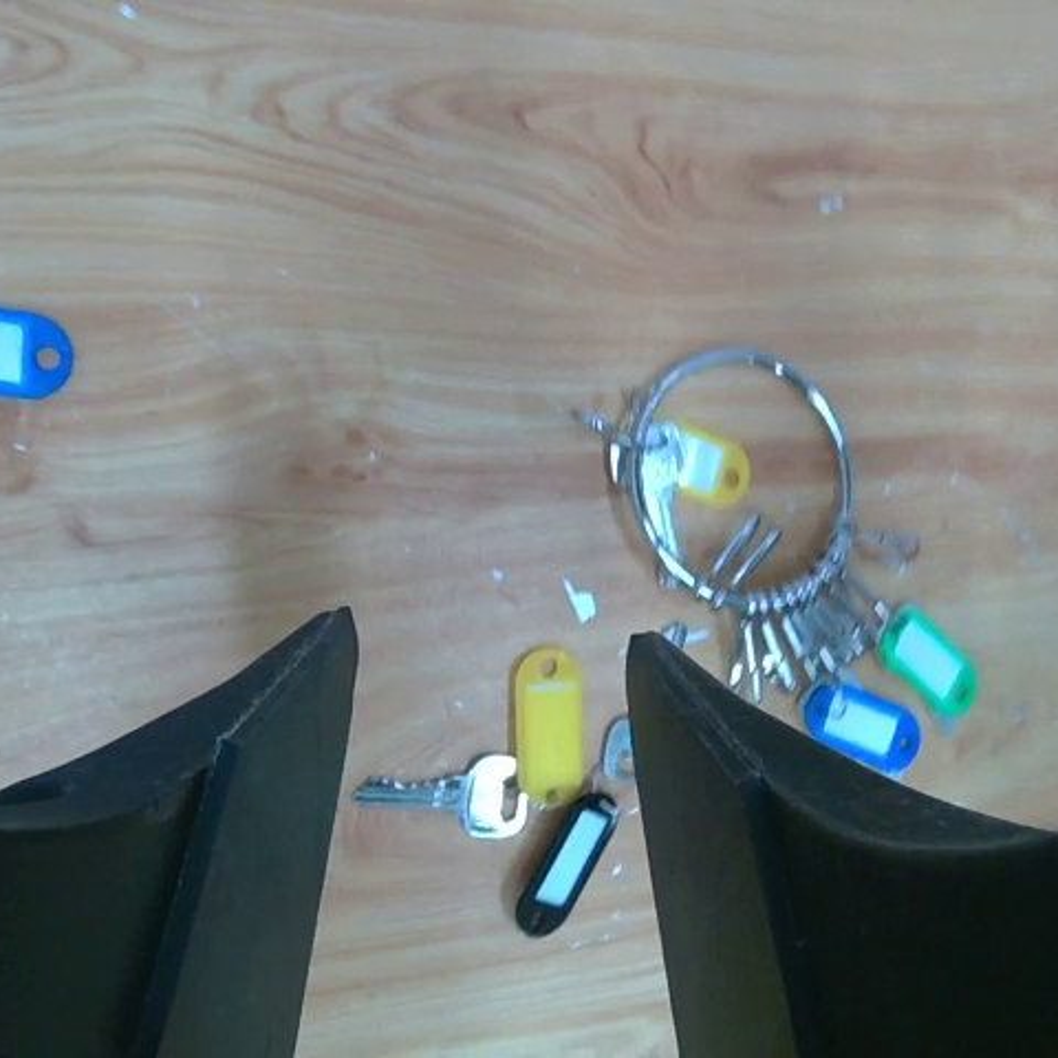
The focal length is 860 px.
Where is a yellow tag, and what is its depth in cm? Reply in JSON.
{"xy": [547, 673], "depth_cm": 26.5}
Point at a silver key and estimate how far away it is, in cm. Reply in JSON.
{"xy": [472, 794], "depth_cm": 25.8}
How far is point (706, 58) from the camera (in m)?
0.276
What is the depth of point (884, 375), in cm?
29.7
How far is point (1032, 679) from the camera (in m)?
0.319
